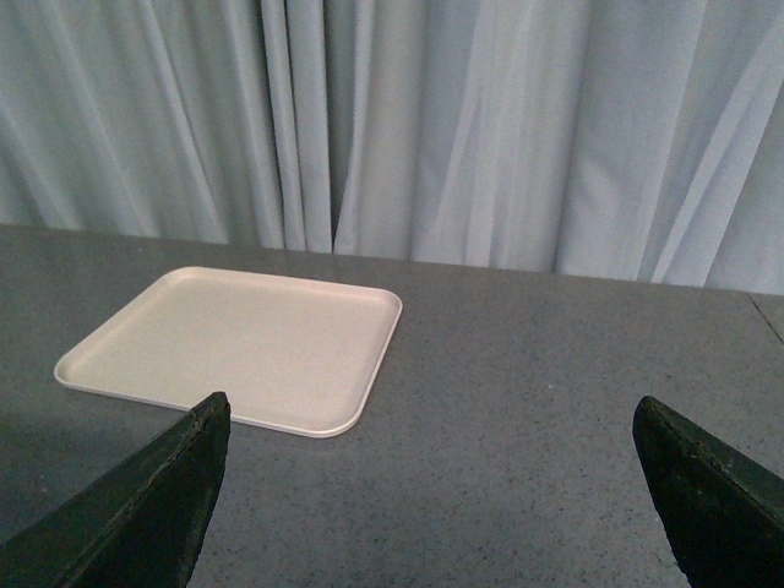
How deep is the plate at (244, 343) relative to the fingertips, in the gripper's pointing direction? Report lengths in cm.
34.9 cm.
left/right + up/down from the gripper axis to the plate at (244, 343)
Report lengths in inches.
Left by 6.6 in; down by 9.1 in.
